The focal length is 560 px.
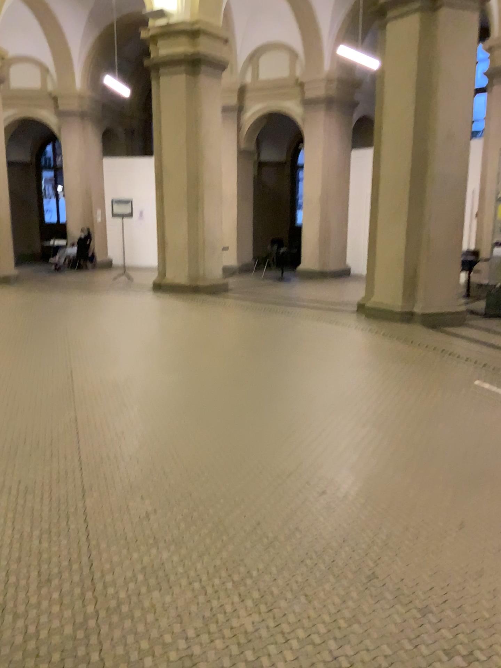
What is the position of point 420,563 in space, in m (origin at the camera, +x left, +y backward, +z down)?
(-0.69, -2.26, 0.96)

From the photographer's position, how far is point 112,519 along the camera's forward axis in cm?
257

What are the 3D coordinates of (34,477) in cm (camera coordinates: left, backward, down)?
(116, -299, 81)

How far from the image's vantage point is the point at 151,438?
11.5 ft

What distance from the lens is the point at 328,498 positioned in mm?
2781

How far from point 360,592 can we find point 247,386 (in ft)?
8.46

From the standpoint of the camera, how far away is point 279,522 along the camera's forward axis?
8.38 ft

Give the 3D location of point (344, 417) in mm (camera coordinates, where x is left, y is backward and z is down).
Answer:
(-668, -3906, 639)

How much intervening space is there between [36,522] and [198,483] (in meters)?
0.81

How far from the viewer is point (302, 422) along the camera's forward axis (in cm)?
380

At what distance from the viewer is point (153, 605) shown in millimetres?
1998

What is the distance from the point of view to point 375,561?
7.46ft

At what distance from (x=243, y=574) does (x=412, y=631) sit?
2.13ft

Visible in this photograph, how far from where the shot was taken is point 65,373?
484 centimetres

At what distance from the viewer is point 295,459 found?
323 centimetres

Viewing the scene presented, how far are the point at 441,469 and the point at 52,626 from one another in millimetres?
2135

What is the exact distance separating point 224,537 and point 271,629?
0.57 meters
